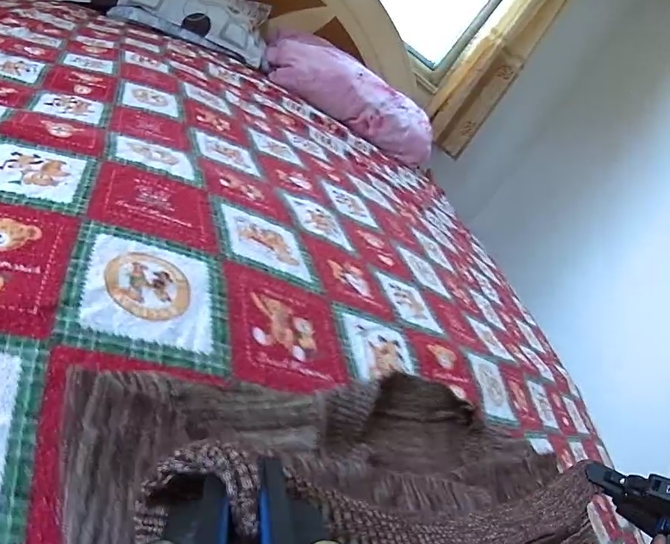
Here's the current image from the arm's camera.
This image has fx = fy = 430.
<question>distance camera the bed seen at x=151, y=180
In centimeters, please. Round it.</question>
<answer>29</answer>
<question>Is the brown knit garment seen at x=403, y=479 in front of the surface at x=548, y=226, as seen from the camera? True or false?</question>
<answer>True.</answer>
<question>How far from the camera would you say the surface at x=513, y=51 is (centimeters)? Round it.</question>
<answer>148</answer>
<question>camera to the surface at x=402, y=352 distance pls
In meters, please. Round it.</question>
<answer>0.33</answer>
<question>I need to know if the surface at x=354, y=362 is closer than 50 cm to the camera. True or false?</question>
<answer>True.</answer>
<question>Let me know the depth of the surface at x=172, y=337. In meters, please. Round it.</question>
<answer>0.19</answer>
